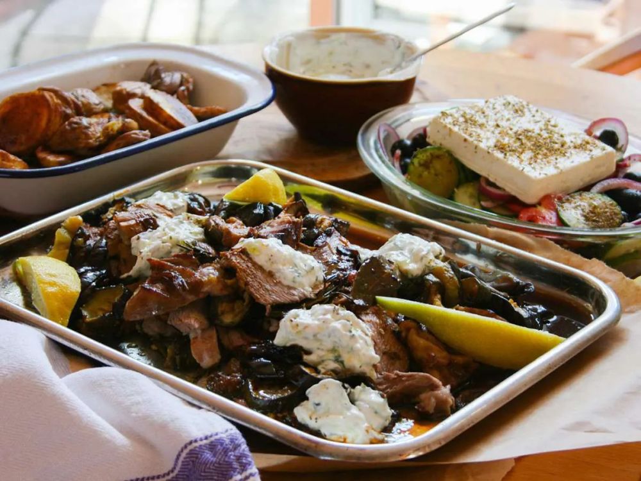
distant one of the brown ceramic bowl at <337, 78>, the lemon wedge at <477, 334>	The brown ceramic bowl.
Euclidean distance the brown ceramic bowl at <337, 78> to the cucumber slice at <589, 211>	21.5cm.
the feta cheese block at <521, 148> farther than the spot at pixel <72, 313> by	13.8cm.
